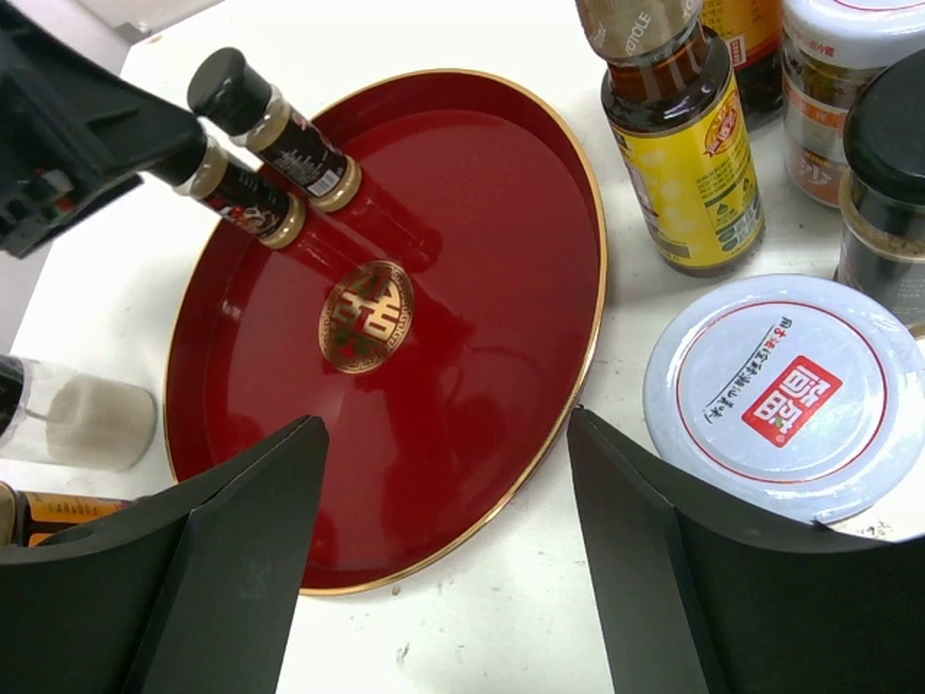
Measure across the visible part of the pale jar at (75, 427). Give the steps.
Real size ~ 6.2 cm
Opposite edges: (71, 466), (82, 374)
Size in the image = sqrt((82 - 71)**2 + (466 - 374)**2) = 93 px
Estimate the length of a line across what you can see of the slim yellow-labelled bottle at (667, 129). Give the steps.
Real size ~ 3.8 cm
Opposite edges: (616, 143), (742, 110)
Size in the image = sqrt((742 - 616)**2 + (143 - 110)**2) = 130 px
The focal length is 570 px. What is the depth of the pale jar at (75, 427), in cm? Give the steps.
Distance from the camera = focal length * real size / size in the image = 570 * 6.2 / 93 = 38.0 cm
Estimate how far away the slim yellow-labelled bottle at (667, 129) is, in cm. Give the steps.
Distance from the camera = focal length * real size / size in the image = 570 * 3.8 / 130 = 16.7 cm
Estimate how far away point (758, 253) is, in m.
0.24
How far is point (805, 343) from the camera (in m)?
0.13
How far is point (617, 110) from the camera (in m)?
0.17
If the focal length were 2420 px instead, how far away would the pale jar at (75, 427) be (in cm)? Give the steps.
Distance from the camera = focal length * real size / size in the image = 2420 * 6.2 / 93 = 161.3 cm
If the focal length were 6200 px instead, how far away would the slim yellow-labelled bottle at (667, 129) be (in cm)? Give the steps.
Distance from the camera = focal length * real size / size in the image = 6200 * 3.8 / 130 = 181.2 cm
